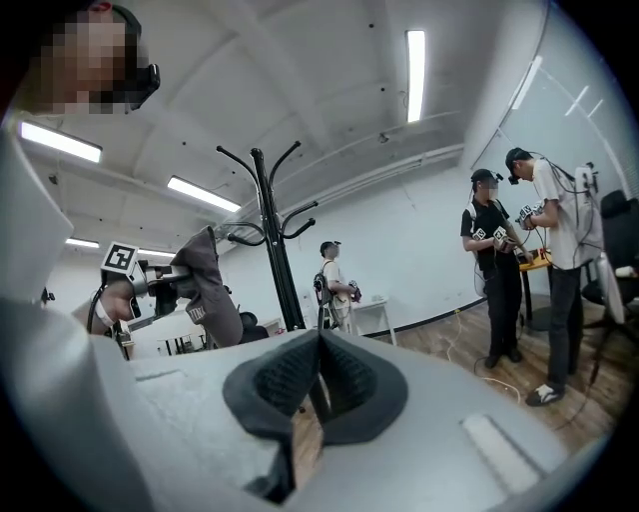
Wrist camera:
**Question:** Looking at this photo, is point (185,214) or the cap at (209,281) farther from where the picture was taken?
**Answer:** point (185,214)

**Question:** Would you say point (182,209) or point (244,139) is farther from the camera?
**Answer:** point (182,209)

**Question:** Point (440,339) and point (299,162): which one is nearer to the camera?
**Answer:** point (440,339)

**Question:** how far apart point (440,339) and the cap at (209,281)
Give it in metres.
**Answer:** about 2.61 meters

**Question:** In this picture, how far from the camera is point (280,243)? Give it in metres.
**Answer:** about 0.46 meters

